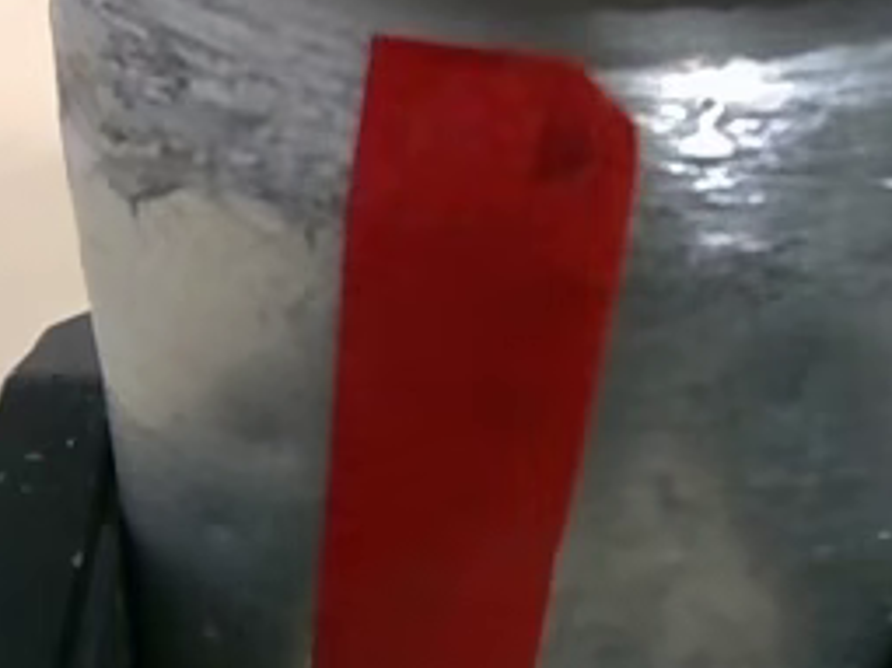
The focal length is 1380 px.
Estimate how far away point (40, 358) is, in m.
0.080
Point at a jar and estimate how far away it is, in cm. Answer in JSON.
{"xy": [540, 564], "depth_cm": 5.8}
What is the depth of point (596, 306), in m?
0.054
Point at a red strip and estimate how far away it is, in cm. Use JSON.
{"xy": [449, 564], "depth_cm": 5.8}
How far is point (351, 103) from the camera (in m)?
0.054
